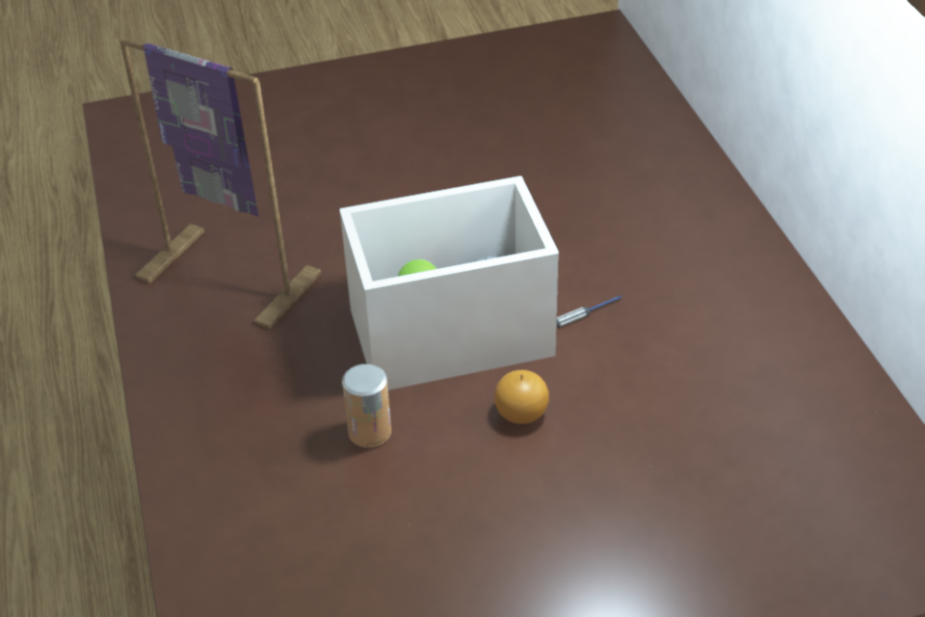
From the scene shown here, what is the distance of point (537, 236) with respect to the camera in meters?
2.127

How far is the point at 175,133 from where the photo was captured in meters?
2.198

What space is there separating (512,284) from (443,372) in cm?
19.6

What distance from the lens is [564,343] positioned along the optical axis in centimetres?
224.2

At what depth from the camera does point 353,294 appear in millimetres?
2221

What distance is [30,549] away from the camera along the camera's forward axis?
2.990 m

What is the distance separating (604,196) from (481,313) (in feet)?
1.709

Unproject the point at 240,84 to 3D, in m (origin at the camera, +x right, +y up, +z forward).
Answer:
(-0.462, 0.466, 2.837)

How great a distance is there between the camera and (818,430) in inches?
82.18

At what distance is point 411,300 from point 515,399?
21.7 centimetres

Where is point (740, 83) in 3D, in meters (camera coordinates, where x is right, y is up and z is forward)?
(0.506, 0.410, 2.484)

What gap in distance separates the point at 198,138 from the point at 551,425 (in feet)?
2.369

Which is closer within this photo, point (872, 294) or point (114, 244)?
point (872, 294)

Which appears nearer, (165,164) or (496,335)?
(496,335)

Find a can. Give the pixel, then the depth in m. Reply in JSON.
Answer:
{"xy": [367, 405], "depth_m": 2.017}

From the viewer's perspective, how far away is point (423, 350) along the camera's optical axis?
2136mm

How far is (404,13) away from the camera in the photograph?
15.161ft
